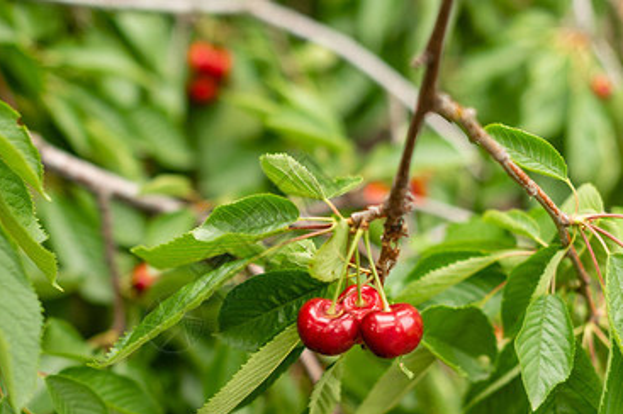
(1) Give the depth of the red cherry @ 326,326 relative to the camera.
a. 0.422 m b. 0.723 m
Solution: a. 0.422 m
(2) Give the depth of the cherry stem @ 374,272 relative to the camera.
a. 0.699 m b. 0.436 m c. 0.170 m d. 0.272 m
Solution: b. 0.436 m
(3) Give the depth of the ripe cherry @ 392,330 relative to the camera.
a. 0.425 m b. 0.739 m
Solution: a. 0.425 m
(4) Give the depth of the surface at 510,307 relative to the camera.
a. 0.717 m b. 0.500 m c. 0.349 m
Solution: b. 0.500 m
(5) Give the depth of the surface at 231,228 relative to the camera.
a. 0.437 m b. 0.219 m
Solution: a. 0.437 m
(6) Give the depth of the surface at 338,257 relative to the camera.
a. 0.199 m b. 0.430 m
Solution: b. 0.430 m
